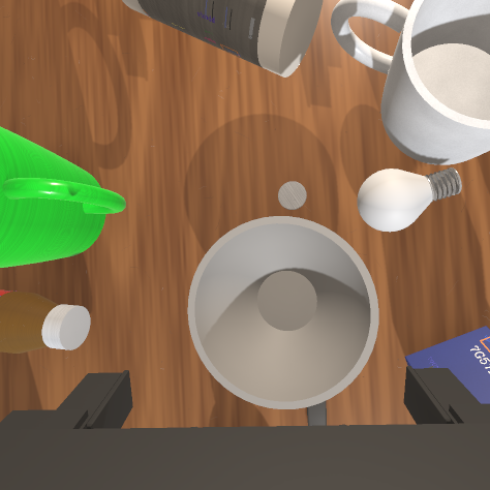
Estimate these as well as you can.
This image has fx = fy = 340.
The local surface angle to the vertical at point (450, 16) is 2°.
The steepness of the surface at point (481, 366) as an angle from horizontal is 56°.
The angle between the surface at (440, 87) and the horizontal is 0°.
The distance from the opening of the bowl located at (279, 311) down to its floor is 1.7 in.
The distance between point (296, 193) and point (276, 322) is 3.5 in.
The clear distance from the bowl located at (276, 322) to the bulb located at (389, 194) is 1.0 in.
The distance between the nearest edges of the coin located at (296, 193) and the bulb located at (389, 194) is 1.4 in.
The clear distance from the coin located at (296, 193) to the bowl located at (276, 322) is 1.2 in.
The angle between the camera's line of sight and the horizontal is 77°.
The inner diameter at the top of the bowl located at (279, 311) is 3.9 in.
